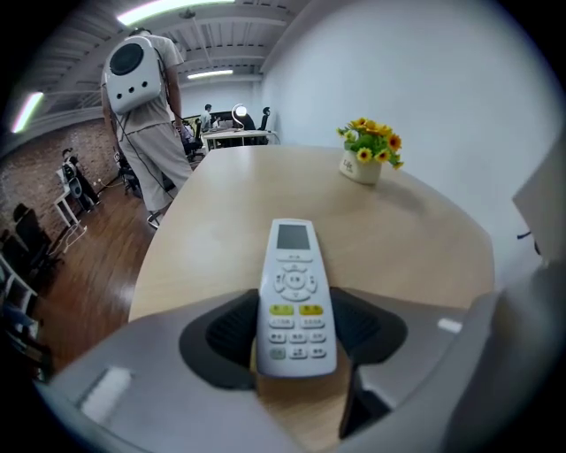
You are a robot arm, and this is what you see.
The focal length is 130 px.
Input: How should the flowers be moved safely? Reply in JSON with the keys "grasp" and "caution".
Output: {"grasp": "hold the container around its sides", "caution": "keep it upright and avoid crushing the petals"}
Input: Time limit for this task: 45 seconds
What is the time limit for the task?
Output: The time limit is 45 seconds.
Input: Which has the larger depth value, the white pot at pixel 360,168 or the remote at pixel 295,293?
Output: The white pot
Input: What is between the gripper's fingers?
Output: A white remote control with a small screen and several buttons is between the fingers.
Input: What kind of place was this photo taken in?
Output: It looks like an indoor office or workshop with a brick wall, a dark wooden floor and ceiling lights.
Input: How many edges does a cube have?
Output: A cube has 12 edges.
